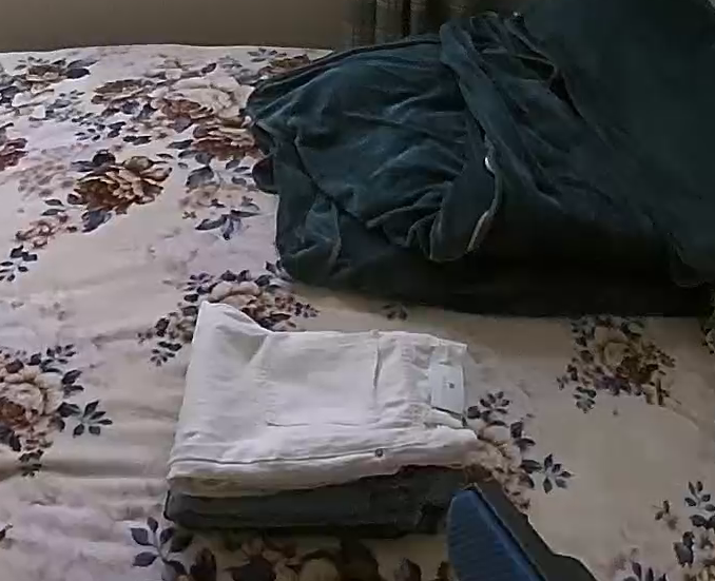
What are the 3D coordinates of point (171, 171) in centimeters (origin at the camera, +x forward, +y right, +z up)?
(110.9, -32.8, 21.5)

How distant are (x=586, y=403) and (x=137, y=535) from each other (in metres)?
0.622

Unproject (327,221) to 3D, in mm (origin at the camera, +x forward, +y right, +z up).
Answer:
(993, -45, 105)

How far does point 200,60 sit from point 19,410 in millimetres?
1017

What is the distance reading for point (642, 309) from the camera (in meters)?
1.009

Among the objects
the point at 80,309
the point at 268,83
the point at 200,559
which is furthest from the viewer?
the point at 268,83

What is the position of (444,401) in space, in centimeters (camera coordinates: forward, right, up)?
(67.1, 9.4, -11.4)

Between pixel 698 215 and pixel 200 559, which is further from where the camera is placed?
pixel 698 215

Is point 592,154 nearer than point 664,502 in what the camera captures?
No

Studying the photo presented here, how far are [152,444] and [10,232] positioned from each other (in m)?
0.492

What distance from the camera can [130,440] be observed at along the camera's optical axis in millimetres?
712

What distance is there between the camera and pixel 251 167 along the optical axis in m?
1.141

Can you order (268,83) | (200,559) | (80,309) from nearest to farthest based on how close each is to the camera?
(200,559) → (80,309) → (268,83)

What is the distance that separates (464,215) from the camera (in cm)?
89.9

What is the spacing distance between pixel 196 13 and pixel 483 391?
133.9cm

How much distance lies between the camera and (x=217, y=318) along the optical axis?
731 mm

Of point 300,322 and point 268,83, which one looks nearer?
point 300,322

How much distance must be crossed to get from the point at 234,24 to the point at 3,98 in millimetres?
689

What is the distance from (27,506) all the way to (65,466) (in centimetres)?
6.7

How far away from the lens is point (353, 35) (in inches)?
64.64

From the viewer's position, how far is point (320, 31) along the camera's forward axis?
170.9 cm

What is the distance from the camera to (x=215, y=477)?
578mm

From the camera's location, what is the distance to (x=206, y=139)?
119.1 centimetres
